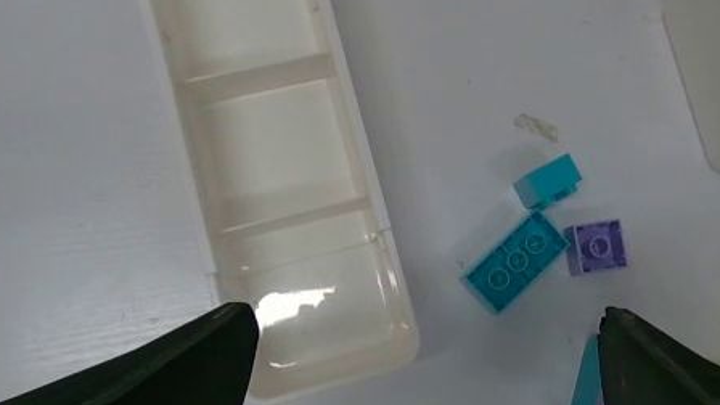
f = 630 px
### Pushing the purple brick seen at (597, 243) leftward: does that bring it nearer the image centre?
Yes

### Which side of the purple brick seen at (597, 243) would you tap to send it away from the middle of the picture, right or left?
Left

